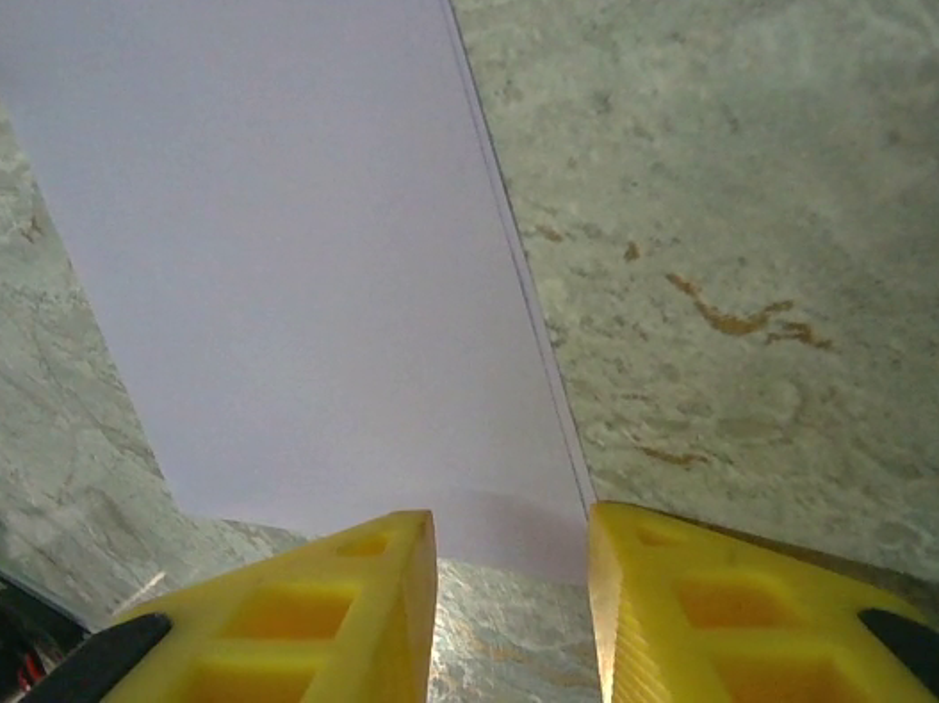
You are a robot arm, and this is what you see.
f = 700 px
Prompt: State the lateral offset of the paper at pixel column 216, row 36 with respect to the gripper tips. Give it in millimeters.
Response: Left by 39 millimetres.

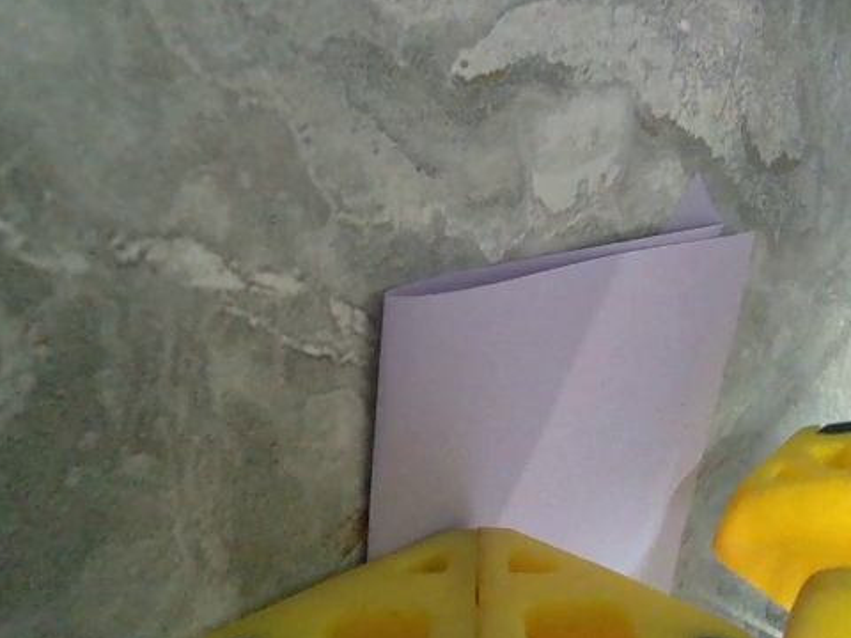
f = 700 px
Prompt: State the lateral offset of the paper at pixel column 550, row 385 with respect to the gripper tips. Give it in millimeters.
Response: Right by 11 millimetres.

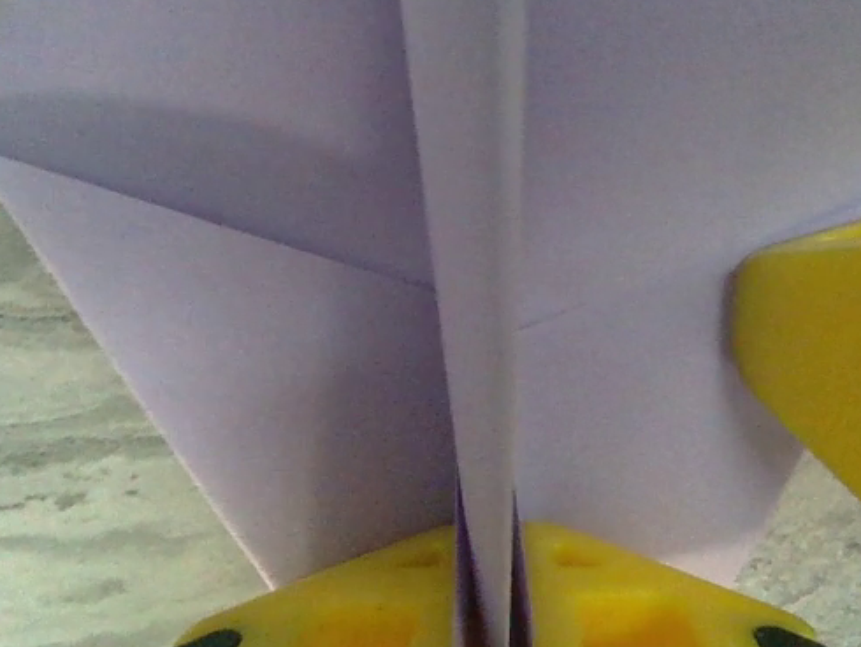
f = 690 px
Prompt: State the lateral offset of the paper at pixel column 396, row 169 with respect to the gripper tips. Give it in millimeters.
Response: Left by 12 millimetres.

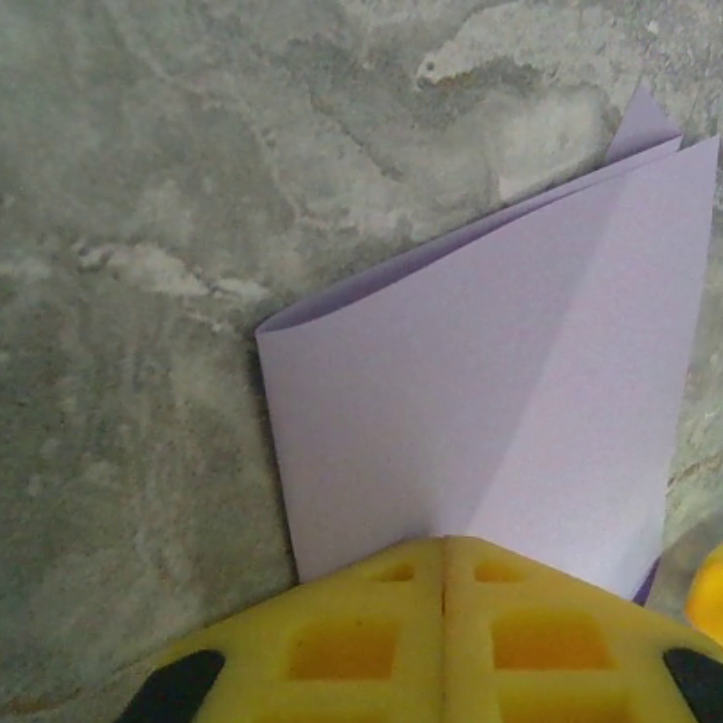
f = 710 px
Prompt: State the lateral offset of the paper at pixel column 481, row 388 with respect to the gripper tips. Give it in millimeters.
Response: Right by 6 millimetres.

